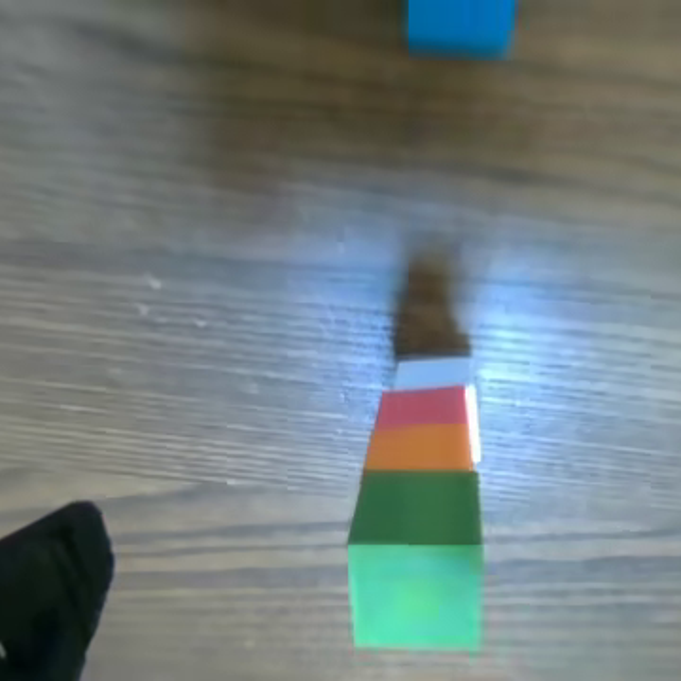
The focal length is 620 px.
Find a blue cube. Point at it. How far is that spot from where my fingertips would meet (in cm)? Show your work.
Where the fingertips would meet: pixel (407, 537), depth ≈ 9.9 cm
Blue cube: pixel (466, 38), depth ≈ 16.0 cm
Ahead = object depth - fingertip depth = 16.0 - 9.9 = 6.1 cm
Right of the fingertips ≈ 1.5 cm
Down from the fingertips ≈ -11.1 cm
Straight-line distance = √(ahead² + right² + down²) = √(6.1² + 1.5² + (-11.1)²) = 12.8 cm
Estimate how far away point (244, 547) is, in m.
0.250
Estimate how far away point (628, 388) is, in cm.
21.4
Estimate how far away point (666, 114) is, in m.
0.183
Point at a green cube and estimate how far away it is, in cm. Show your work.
Position in the image: (415, 583)
Edges: (350, 597), (481, 597)
Apparent size = 481 - 350 = 131 px
Real size ≈ 2.7 cm
Distance from the camera = focal length · real size / apparent size = 620 · 2.7 / 131 = 12.8 cm
